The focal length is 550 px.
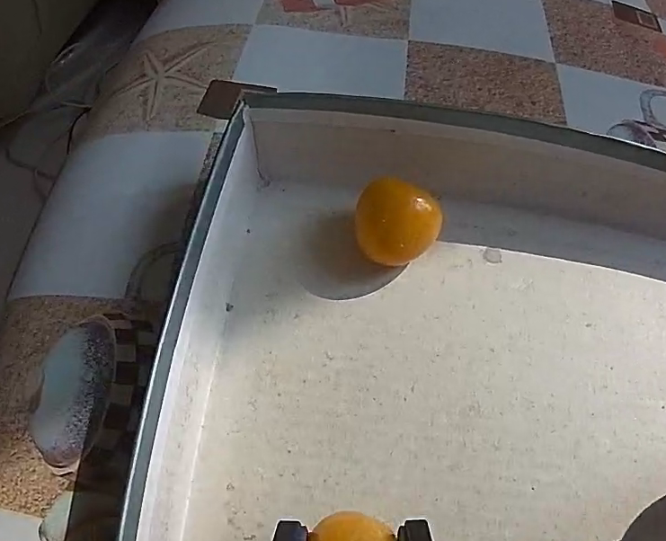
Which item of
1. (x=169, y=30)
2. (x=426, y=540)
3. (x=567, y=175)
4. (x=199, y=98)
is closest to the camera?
(x=426, y=540)

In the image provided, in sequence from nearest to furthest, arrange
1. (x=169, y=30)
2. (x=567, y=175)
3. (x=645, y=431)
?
(x=645, y=431)
(x=567, y=175)
(x=169, y=30)

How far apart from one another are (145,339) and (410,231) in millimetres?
79

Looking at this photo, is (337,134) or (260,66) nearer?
(337,134)

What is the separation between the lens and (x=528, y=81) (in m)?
0.206

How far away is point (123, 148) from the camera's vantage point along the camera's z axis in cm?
18.7

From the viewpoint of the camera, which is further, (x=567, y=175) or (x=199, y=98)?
(x=199, y=98)

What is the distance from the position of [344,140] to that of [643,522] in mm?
134

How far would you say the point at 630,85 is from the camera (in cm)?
20.7

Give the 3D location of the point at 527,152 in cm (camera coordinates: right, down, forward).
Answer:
(5.4, -3.6, 15.0)

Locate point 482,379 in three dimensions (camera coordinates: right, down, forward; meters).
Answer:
(0.039, 0.028, 0.141)

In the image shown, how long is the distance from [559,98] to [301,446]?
0.540 ft

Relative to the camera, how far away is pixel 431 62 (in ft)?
0.693

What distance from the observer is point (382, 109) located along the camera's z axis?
0.148 m

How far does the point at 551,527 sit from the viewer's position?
119 mm

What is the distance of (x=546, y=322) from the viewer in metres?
0.148

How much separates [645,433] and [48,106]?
3.962 feet

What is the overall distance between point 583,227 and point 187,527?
0.146m

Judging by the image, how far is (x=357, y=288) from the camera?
156mm

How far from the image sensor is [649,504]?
4.73 inches

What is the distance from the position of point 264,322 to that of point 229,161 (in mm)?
45

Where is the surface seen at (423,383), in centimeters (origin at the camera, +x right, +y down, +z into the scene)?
(2.4, 2.9, 14.1)

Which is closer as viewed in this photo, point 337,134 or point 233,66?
point 337,134
